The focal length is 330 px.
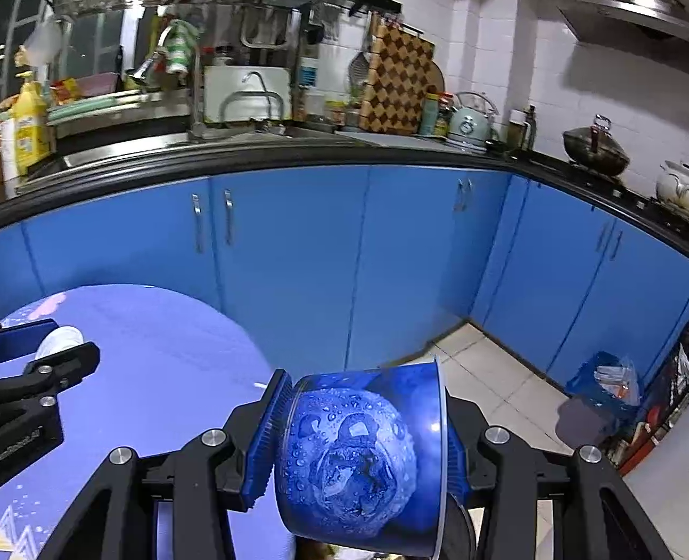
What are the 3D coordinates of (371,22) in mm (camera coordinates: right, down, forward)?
(100, -1037, 1012)

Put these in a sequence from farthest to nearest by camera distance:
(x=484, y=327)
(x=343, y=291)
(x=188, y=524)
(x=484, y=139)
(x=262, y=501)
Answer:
(x=484, y=327)
(x=484, y=139)
(x=343, y=291)
(x=262, y=501)
(x=188, y=524)

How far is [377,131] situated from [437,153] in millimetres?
409

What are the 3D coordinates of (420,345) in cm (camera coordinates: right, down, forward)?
(29.8, 25.5, 125.0)

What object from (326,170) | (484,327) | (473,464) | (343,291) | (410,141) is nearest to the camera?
(473,464)

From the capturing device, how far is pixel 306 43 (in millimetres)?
927

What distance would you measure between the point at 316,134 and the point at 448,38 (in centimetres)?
109.5

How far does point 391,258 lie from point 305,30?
836 mm

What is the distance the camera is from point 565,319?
3.419 ft

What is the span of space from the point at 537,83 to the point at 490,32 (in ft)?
1.219

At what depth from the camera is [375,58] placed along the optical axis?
957 mm

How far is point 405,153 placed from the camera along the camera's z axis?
0.774 meters

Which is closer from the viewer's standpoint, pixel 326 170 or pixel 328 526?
pixel 328 526

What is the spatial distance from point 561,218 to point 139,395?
1.269 meters

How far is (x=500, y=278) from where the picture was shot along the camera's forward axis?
127.7cm

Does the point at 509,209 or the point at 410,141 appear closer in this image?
the point at 410,141

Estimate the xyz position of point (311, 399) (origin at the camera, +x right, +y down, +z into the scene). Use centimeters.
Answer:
(-1.0, 3.6, 9.4)

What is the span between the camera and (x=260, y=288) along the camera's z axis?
71.7 cm

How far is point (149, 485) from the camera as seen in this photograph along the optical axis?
0.198 feet

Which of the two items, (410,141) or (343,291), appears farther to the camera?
(410,141)

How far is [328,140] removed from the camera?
0.704 meters

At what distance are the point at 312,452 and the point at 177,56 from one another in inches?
35.14

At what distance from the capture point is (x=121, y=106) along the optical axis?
24.90 inches
